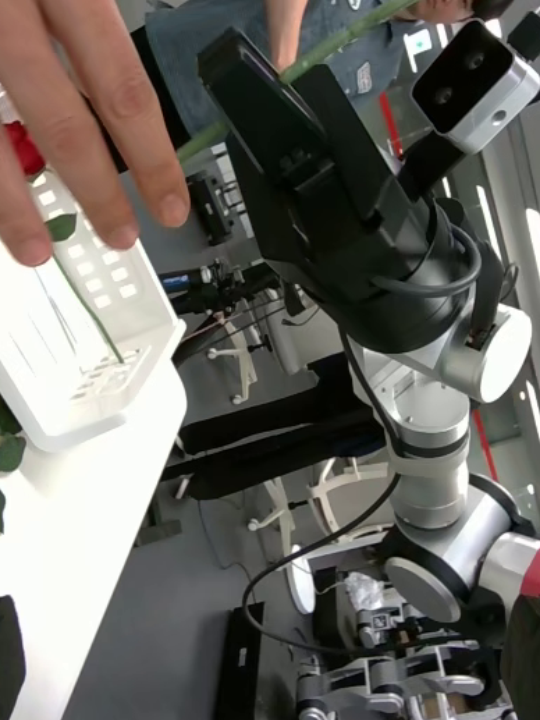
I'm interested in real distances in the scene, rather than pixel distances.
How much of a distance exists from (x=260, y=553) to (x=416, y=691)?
1.116 metres

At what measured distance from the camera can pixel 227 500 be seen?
2.993 m

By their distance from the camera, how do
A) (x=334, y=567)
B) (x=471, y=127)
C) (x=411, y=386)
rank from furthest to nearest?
(x=334, y=567), (x=411, y=386), (x=471, y=127)

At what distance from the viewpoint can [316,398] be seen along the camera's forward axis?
2.063 m

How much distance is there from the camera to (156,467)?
812 millimetres

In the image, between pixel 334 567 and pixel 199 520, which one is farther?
pixel 334 567

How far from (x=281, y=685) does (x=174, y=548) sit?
0.801 m

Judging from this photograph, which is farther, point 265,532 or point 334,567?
point 334,567

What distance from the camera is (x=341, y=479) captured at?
3.558 metres

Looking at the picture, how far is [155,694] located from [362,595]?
2.434m

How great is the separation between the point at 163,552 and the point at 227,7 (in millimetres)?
1891

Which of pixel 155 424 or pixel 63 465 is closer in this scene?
pixel 63 465

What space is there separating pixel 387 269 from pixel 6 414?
0.434 m

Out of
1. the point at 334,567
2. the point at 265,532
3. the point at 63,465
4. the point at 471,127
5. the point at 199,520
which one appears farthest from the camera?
the point at 334,567

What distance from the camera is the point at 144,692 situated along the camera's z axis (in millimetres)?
1810

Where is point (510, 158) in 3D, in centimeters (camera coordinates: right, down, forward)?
(197.3, -166.4, 442.5)

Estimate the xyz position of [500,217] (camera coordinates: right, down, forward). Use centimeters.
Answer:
(194.8, -120.6, 458.0)

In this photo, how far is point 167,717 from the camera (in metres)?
1.885

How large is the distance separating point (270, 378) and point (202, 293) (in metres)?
3.113

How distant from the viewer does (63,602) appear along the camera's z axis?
54.3 centimetres

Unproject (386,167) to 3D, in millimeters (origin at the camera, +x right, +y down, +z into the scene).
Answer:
(46, -76, 213)

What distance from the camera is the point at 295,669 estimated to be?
2636 mm

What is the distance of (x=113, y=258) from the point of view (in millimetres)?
720
